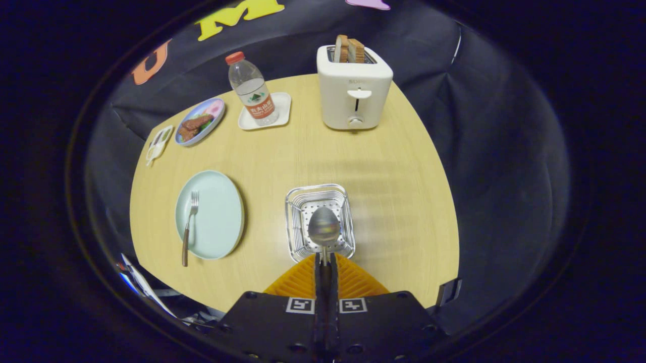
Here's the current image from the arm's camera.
Question: Which lies at the greater depth: point (343, 292) or the plate at (219, 214)?
Answer: The plate at (219, 214)

Question: Work out how far point (240, 170) is from the camera's viewpoint.
Answer: Around 0.317 m

Question: How far does the camera sit from point (417, 207)?
Answer: Around 0.293 m

Question: Is it more than 0.36 m from the camera to point (271, 264)? Reply YES or NO.
Answer: NO

Question: Please tell me the depth of point (339, 88) as seen from the camera.
Answer: Around 0.223 m

Question: Determine whether point (229, 233) is located at a distance greater than 0.61 m from the camera. Reply YES or NO.
Answer: NO

